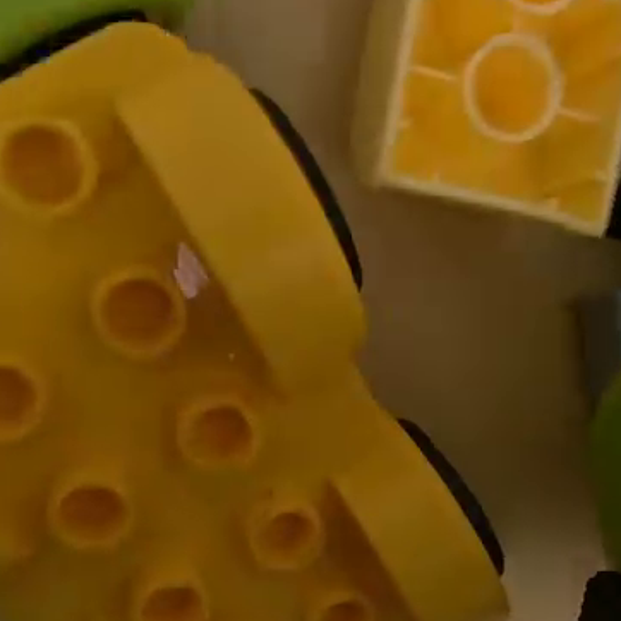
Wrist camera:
**Question:** Across and up/down, how far is the yellow-orange brick at x=512, y=83 from where the TCP is pointing?
Options: 0.027 m to the left, 0.068 m up | 0.027 m to the right, 0.068 m up | 0.027 m to the right, 0.068 m down | 0.027 m to the left, 0.068 m down
**Answer:** 0.027 m to the right, 0.068 m up

**Question:** 0.04 m forward along the gripper axis — would that still leave it short of the yellow-orange brick at x=512, y=83?
Options: No | Yes
**Answer:** No

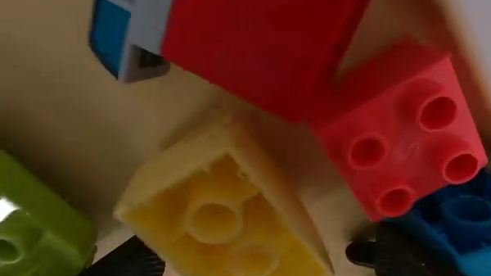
**Question:** Across and up/down, how far is the green block at x=33, y=237 from where the TCP is pointing?
Options: 0.061 m to the right, 0.011 m up | 0.061 m to the left, 0.011 m up
**Answer:** 0.061 m to the left, 0.011 m up

